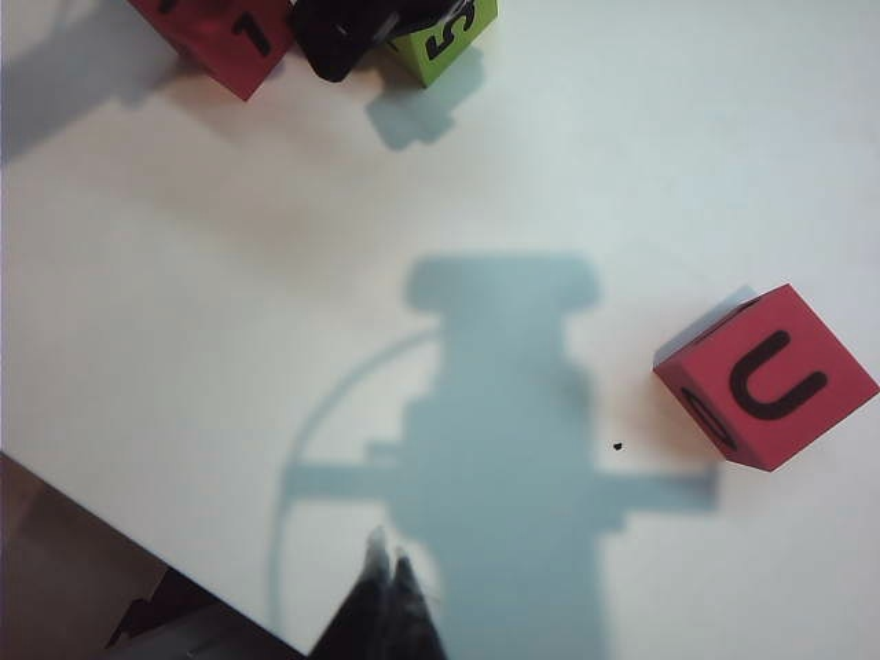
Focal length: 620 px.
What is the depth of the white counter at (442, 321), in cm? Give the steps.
Real size: about 26.4 cm
Opposite edges: (442, 77), (442, 633)
Apparent size = 633 - 77 = 556 px
Distance = focal length * real size / apparent size = 620 * 26.4 / 556 = 29.4 cm
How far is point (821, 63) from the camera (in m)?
0.293
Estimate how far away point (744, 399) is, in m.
0.231
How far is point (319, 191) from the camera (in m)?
0.315
